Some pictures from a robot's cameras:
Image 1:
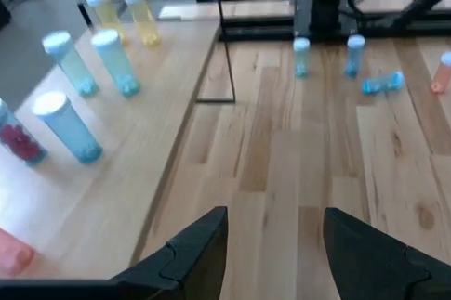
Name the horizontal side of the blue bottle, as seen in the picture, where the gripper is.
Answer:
Right
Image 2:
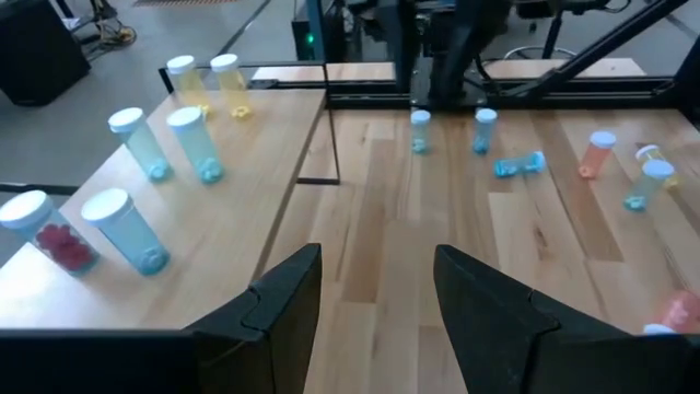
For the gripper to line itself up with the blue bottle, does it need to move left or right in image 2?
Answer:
Right
